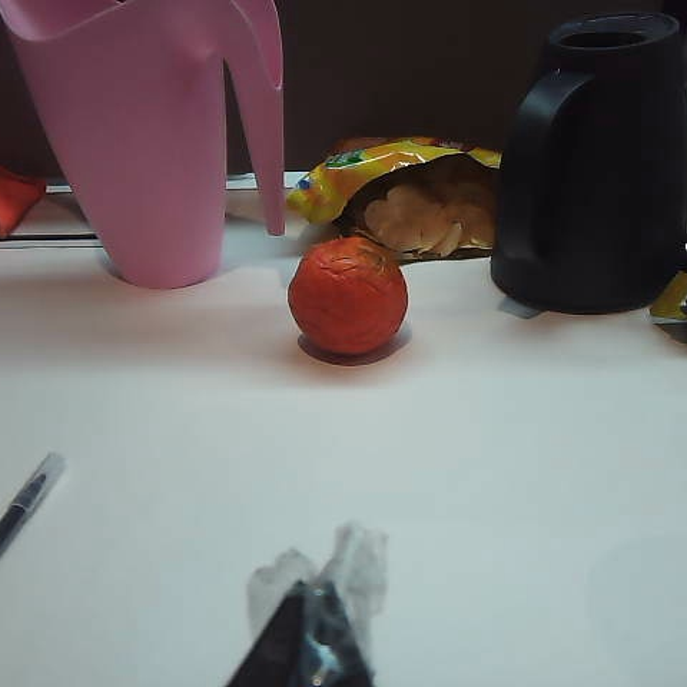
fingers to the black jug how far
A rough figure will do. 363 mm
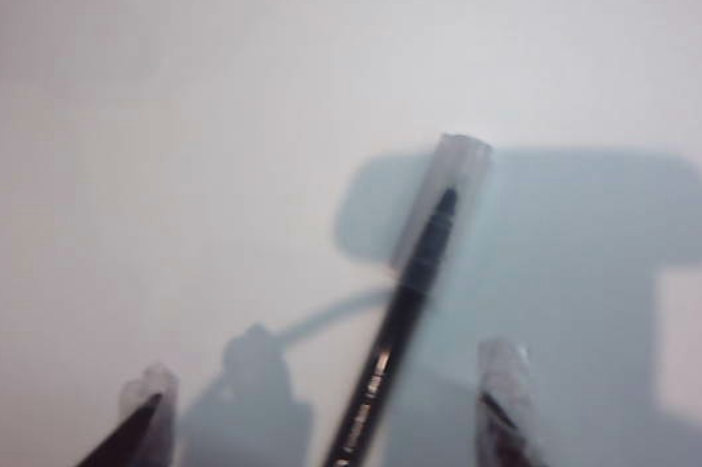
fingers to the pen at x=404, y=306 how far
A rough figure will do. 44 mm
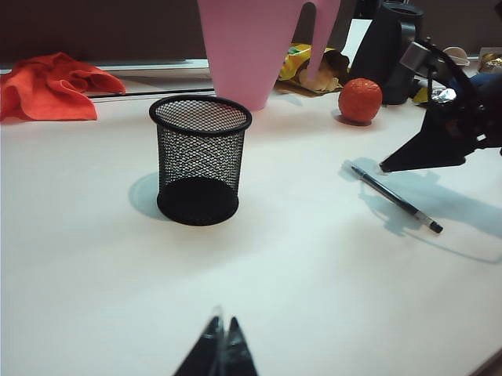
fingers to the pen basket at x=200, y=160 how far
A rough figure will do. 224 mm
